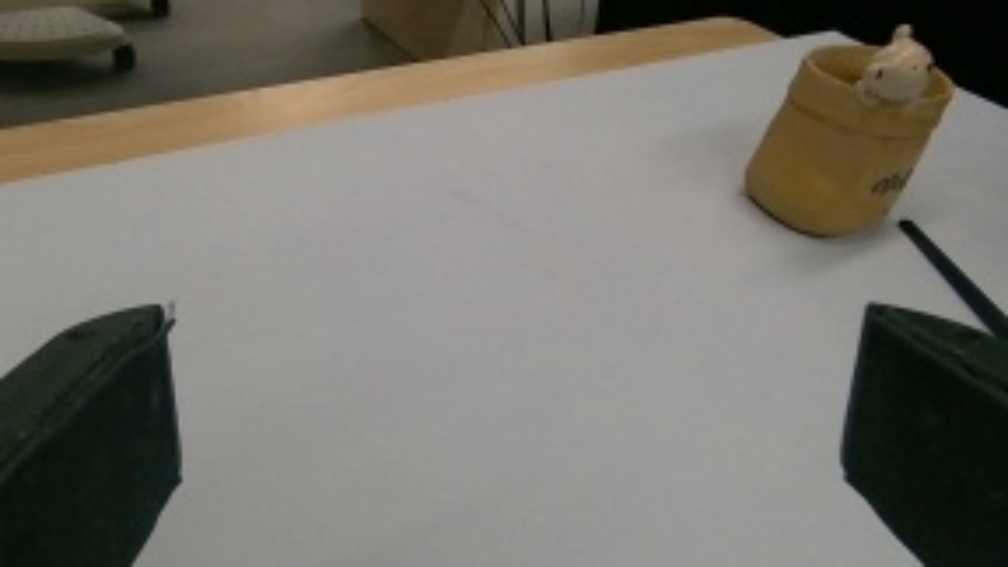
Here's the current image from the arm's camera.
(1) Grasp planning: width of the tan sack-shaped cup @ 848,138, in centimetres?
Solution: About 7.1 cm across.
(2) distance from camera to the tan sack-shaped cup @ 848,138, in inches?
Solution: That's 14.3 in.
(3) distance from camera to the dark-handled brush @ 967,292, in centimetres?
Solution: Its depth is about 36.6 cm.
